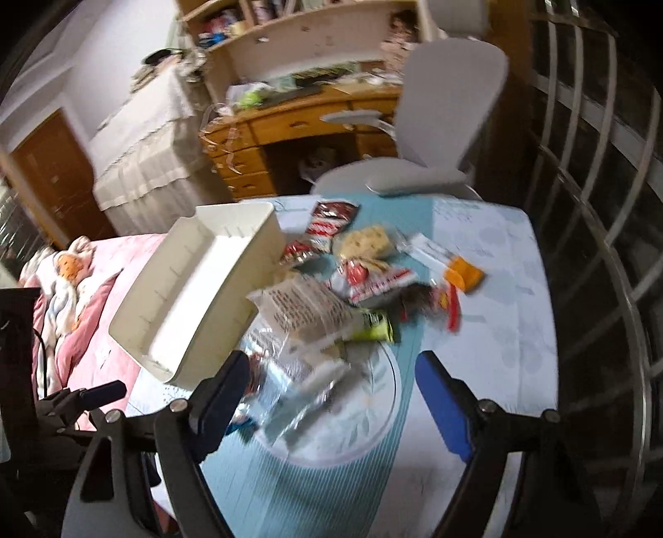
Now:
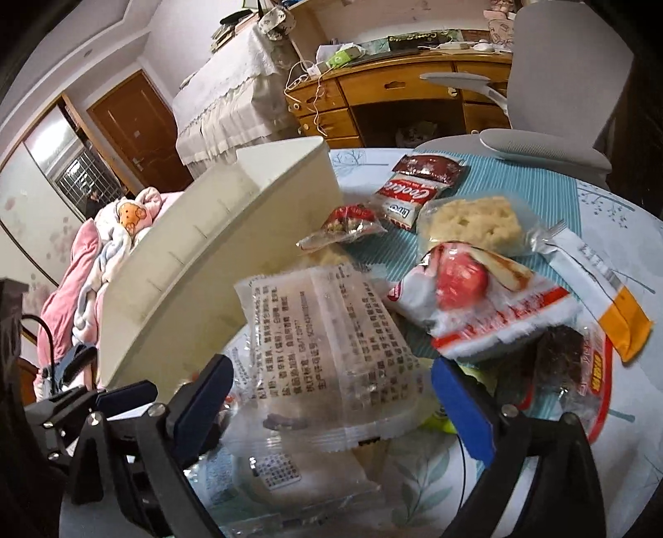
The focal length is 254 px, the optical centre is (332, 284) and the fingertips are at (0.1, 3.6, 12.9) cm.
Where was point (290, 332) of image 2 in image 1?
[294, 304]
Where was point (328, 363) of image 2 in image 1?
[314, 310]
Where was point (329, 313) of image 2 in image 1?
[306, 294]
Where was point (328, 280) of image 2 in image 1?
[300, 282]
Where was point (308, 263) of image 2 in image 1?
[279, 279]
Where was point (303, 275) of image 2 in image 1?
[288, 282]
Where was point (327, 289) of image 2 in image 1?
[301, 286]
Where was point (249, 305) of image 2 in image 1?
[263, 302]
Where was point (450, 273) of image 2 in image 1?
[352, 272]
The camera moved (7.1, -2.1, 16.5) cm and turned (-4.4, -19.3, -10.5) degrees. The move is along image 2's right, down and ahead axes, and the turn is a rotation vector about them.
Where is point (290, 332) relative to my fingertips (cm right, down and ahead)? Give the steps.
Match in image 1: (294, 304)
Lens distortion: small
Corrected for the turn = (294, 304) rotated by (4.4, 19.3, 10.5) degrees = (379, 285)
Parallax in x = 379 - 290 = 89 px
Pixels from centre = 379 - 332 = 47 px
Depth = (focal length · move right - pixels from centre · move ahead) / parallax = (254 · 7.1 - 47 · 16.5) / 89 = (1803.4 - 775.5) / 89 = 1027.9 / 89 = 11.5 cm
Right of the camera = (x - centre x) · depth / focal length = (290 - 332) · 11.5 / 254 = -1.9 cm
Down from the camera = (y - centre y) · depth / focal length = (332 - 284) · 11.5 / 254 = 2.2 cm
Offset = (right, down, depth) - fingertips = (-1.9, 2.2, 11.5) - (0.1, 3.6, 12.9) = (-2.0, -1.4, -1.4) cm
Would the fingertips close on that exact spot? maybe
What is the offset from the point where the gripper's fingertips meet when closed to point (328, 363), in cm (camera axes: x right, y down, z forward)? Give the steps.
Match in image 1: (314, 310)
Lens distortion: small
Corrected for the turn = (314, 310) rotated by (4.4, 19.3, 10.5) degrees = (398, 295)
Parallax in x = 398 - 328 = 70 px
Pixels from centre = 398 - 332 = 66 px
Depth = (focal length · move right - pixels from centre · move ahead) / parallax = (254 · 7.1 - 66 · 16.5) / 70 = (1803.4 - 1089) / 70 = 714.4 / 70 = 10.2 cm
Right of the camera = (x - centre x) · depth / focal length = (328 - 332) · 10.2 / 254 = -0.2 cm
Down from the camera = (y - centre y) · depth / focal length = (363 - 284) · 10.2 / 254 = 3.2 cm
Offset = (right, down, depth) - fingertips = (-0.2, 3.2, 10.2) - (0.1, 3.6, 12.9) = (-0.3, -0.4, -2.7) cm
Would the fingertips close on that exact spot? maybe
